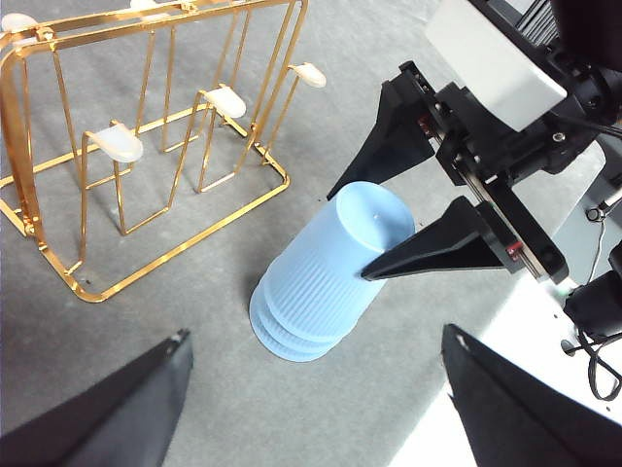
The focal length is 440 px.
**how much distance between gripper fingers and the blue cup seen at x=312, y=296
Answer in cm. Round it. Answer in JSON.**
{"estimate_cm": 18}

